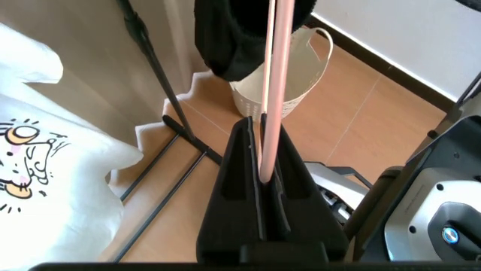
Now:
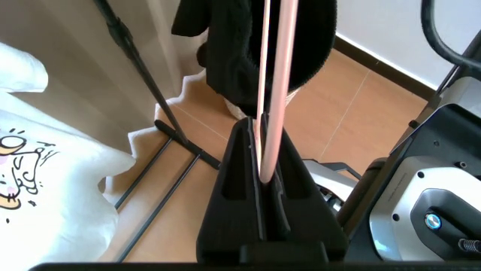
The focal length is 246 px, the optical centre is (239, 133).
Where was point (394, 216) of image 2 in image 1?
[411, 228]
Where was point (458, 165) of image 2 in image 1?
[478, 179]
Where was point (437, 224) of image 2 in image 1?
[455, 239]
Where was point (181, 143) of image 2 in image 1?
[188, 139]
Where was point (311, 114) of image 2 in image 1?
[320, 116]
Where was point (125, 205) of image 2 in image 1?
[129, 199]
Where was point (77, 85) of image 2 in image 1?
[89, 77]
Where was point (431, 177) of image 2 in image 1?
[451, 190]
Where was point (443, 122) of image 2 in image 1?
[464, 134]
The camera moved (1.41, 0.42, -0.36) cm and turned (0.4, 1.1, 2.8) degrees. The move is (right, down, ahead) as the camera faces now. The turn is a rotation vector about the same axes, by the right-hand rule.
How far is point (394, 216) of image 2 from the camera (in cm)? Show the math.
Match in image 1: (411, 228)
Lens distortion: small
Corrected for the turn = (411, 228) rotated by (-0.4, -1.1, -2.8) degrees = (409, 220)
Disparity in x = 409 - 394 = 15 px
Pixels from centre = 409 - 239 = 170 px
Depth = (focal length × move right - pixels from centre × move ahead) / disparity = (246 × 1.41 - 170 × (-0.36)) / 15 = (346.86 - (-61.2)) / 15 = 408.06 / 15 = 27.2 cm
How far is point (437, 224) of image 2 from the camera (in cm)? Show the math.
Match in image 1: (455, 239)
Lens distortion: small
Corrected for the turn = (455, 239) rotated by (-0.4, -1.1, -2.8) degrees = (452, 229)
Disparity in x = 452 - 437 = 15 px
Pixels from centre = 452 - 239 = 213 px
Depth = (focal length × move right - pixels from centre × move ahead) / disparity = (246 × 1.41 - 213 × (-0.36)) / 15 = (346.86 - (-76.68)) / 15 = 423.54 / 15 = 28.2 cm
